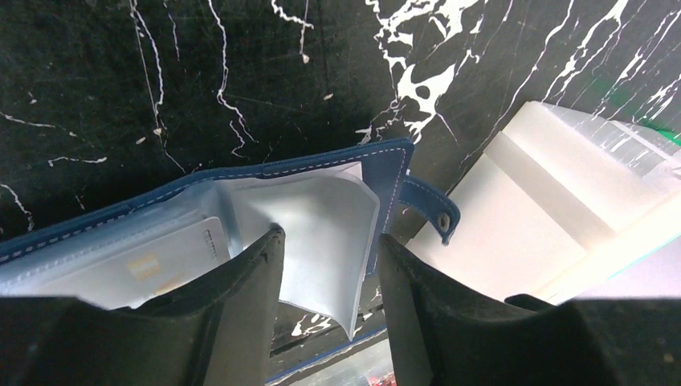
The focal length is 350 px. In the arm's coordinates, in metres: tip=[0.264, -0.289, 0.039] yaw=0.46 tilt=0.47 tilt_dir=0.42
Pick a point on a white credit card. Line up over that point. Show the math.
White credit card: pixel (140, 273)
Spot straight below the gripper: (328, 237)
Error right in the picture ≈ -0.067 m
Error up in the picture ≈ 0.024 m (as if seen from straight overhead; perspective puts the point's pixel below the landing spot)
Picture right, in the arm's axes = (cos(yaw), sin(yaw)) = (cos(0.46), sin(0.46)) = (0.896, 0.444)
Picture up, in the arm's axes = (-sin(yaw), cos(yaw)) = (-0.444, 0.896)
Move = error right × picture right + error up × picture up = -0.067 × (0.896, 0.444) + 0.024 × (-0.444, 0.896) = (-0.071, -0.008) m
Goal = tip + move = (0.264, -0.289) + (-0.071, -0.008) = (0.193, -0.297) m
Distance to move = √((-0.071)² + (-0.008)²) = 0.071 m
Lined up before the move (within 0.02 m)? 0.071 ≥ 0.02, so no
